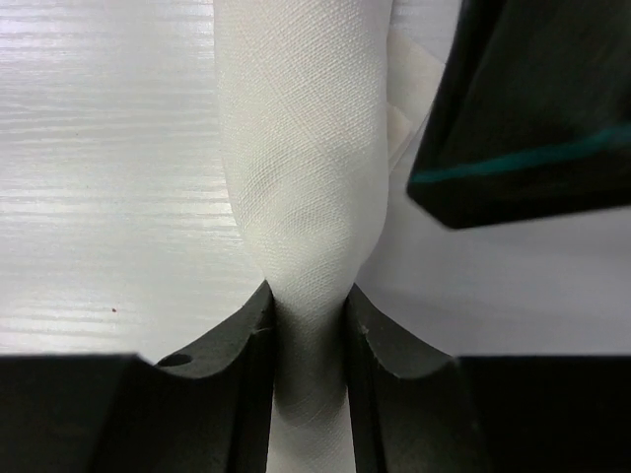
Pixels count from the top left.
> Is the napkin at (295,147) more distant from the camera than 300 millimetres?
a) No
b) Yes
a) No
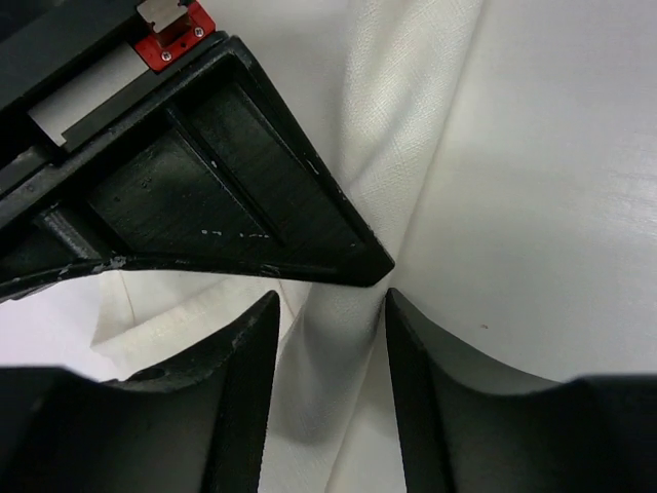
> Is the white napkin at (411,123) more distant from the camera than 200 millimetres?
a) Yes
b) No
b) No
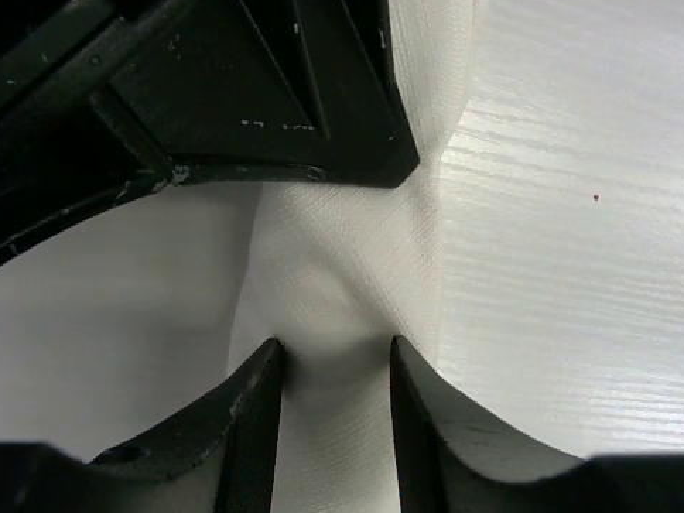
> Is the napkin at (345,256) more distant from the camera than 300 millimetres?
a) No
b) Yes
a) No
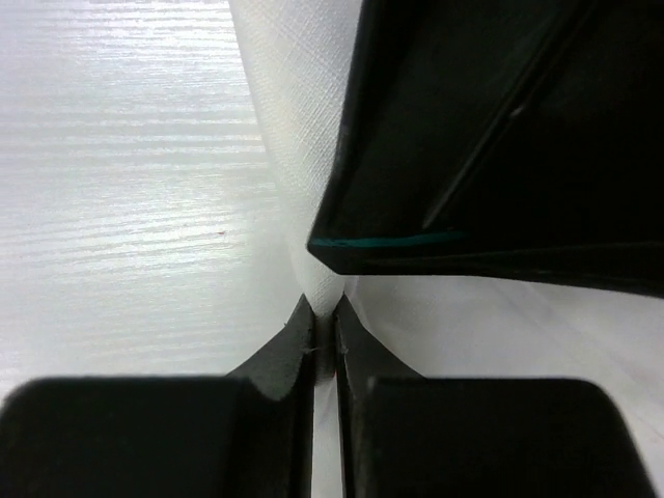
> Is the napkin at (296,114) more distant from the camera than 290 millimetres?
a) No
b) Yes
a) No
